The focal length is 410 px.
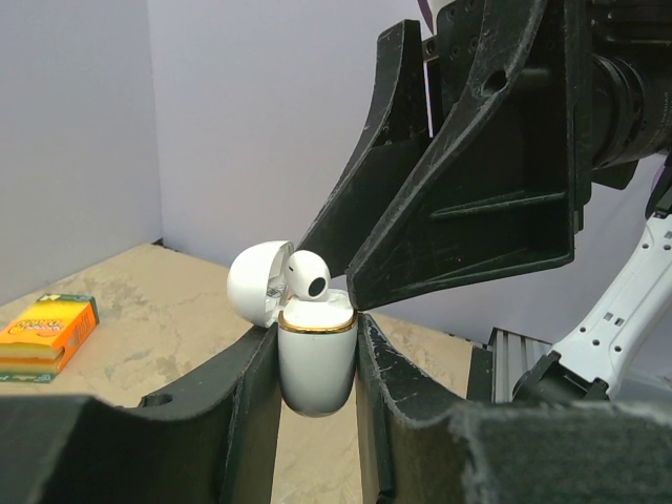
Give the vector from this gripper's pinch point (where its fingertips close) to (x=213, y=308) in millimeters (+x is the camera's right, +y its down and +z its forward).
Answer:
(-211, 65, 547)

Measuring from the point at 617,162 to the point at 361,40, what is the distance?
0.537 metres

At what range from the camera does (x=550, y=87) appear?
0.422ft

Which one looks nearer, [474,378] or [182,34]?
[474,378]

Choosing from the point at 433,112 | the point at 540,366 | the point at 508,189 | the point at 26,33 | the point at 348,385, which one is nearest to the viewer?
the point at 348,385

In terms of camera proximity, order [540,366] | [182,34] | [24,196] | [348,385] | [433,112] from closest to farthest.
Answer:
[348,385]
[433,112]
[540,366]
[24,196]
[182,34]

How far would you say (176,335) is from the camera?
2.022 ft

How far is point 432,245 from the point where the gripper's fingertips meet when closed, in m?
0.049

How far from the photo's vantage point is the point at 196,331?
24.92 inches

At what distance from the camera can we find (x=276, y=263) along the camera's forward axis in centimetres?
11.4

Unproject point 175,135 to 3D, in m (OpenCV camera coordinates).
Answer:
(-0.337, -0.241, 0.823)

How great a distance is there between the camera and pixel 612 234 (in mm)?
612

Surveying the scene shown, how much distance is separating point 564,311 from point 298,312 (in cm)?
69.0

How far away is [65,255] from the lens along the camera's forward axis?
0.713 meters

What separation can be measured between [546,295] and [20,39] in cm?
87.8

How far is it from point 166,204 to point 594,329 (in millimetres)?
831

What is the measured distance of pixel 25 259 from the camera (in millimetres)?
648

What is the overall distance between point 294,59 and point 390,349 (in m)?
0.680

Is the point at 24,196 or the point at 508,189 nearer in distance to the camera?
the point at 508,189

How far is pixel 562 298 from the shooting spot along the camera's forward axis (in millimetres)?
675

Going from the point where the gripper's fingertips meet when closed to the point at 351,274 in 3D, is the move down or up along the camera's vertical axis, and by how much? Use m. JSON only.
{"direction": "up", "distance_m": 0.019}

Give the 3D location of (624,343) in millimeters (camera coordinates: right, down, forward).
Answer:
(273, 86, 393)

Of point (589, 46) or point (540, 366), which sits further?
point (540, 366)

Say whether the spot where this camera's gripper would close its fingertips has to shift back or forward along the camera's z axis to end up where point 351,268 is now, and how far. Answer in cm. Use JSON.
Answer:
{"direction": "back", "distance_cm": 2.4}

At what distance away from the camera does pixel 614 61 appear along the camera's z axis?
173 mm

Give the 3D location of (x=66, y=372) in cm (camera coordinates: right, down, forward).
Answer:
(-35.7, 15.1, 52.3)

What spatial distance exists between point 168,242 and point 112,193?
191mm
